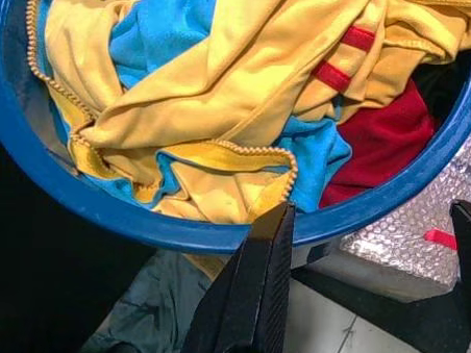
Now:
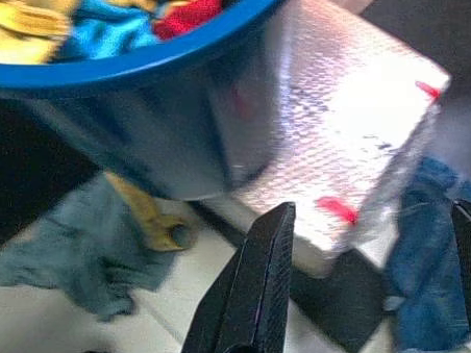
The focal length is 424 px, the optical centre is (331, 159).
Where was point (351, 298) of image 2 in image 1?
[439, 312]
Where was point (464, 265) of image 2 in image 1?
on the gripper
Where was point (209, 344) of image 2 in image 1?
on the gripper
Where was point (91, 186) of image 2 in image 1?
[157, 258]
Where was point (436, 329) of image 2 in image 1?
out of view
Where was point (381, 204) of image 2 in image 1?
hidden
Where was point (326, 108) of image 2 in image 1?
hidden
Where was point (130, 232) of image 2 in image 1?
hidden
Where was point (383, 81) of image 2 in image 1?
hidden
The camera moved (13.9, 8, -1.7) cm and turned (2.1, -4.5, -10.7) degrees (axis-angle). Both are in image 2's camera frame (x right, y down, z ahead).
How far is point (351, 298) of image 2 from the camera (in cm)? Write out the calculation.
In image 1: (439, 312)
Lens distortion: small
Corrected for the turn = (439, 312) rotated by (-2.1, 4.5, 10.7) degrees = (444, 354)
Parallax in x = 444 - 351 = 93 px
Pixels from centre = 444 - 331 = 113 px
Depth = (focal length * move right - pixels from centre * move ahead) / parallax = (424 * 13.9 - 113 * (-1.7)) / 93 = (5893.6 - (-192.1)) / 93 = 6085.7 / 93 = 65.4 cm
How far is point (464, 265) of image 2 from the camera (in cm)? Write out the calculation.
In image 1: it moves with the camera, so can't triangulate
Depth by eye ≈ 10.5 cm
